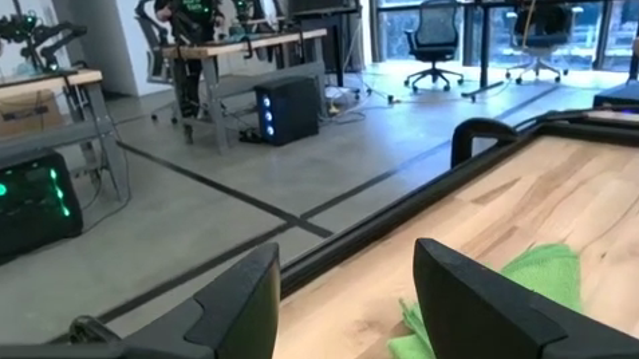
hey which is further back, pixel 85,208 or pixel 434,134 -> pixel 434,134
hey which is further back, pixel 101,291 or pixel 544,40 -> pixel 544,40
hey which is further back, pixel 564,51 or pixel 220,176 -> pixel 564,51
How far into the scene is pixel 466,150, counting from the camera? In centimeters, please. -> 72
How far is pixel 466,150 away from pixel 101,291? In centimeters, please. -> 173
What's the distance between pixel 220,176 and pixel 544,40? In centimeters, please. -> 338
